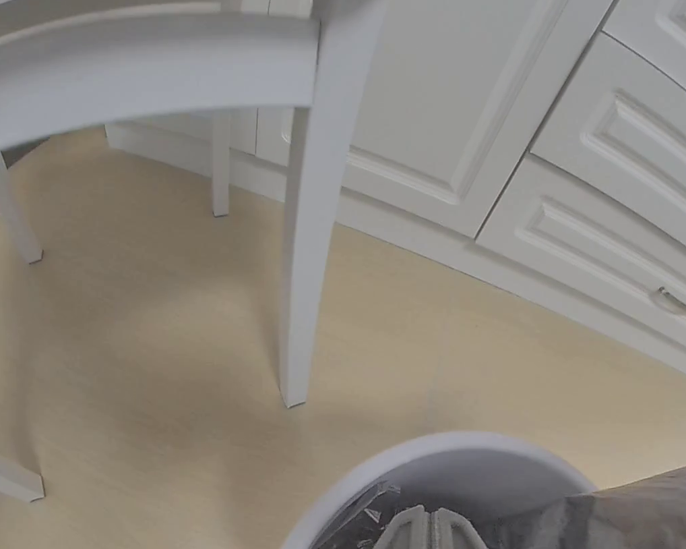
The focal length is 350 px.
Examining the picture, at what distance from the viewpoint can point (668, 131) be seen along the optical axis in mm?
319

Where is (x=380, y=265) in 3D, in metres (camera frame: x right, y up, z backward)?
(0.064, 0.016, -0.610)

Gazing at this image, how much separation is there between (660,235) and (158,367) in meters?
0.746

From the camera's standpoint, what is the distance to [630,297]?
1.639 feet

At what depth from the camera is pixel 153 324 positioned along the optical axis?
1.511 feet

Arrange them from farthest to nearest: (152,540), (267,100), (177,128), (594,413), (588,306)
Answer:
1. (177,128)
2. (588,306)
3. (594,413)
4. (152,540)
5. (267,100)

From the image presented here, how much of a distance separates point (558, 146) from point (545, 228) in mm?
141

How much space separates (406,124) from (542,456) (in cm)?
45.7

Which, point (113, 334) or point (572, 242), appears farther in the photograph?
point (572, 242)

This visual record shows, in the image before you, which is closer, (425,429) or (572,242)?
(425,429)

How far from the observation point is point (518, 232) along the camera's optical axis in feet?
1.716

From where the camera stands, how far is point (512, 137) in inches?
17.08

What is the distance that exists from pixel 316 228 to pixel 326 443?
0.912 feet

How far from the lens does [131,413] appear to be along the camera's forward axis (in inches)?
14.77

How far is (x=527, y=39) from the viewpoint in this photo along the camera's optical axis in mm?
349

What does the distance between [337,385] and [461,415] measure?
17.6 centimetres

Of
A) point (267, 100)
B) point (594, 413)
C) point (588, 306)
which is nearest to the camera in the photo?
point (267, 100)

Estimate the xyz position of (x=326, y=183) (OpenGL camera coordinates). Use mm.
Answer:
(-10, 51, -200)

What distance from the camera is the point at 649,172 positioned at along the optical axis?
36.4cm

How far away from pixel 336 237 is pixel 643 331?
2.126 ft

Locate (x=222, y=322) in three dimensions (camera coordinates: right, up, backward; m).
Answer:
(-0.167, -0.061, -0.480)

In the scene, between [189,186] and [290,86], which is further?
[189,186]

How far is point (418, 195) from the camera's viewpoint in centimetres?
55.3
